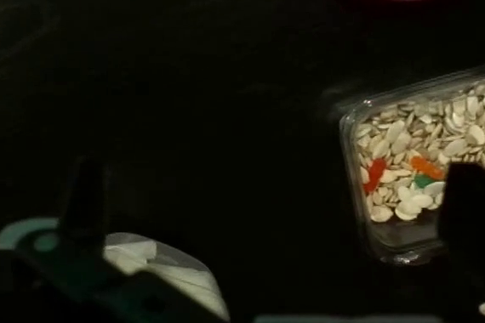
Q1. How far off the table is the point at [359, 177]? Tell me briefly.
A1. It's 2.3 centimetres up.

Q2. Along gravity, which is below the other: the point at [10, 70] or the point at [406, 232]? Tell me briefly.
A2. The point at [10, 70] is lower.

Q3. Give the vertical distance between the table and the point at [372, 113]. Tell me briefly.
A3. Its height is 2.6 centimetres.

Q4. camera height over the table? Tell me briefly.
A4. The camera is at 53.3 centimetres.

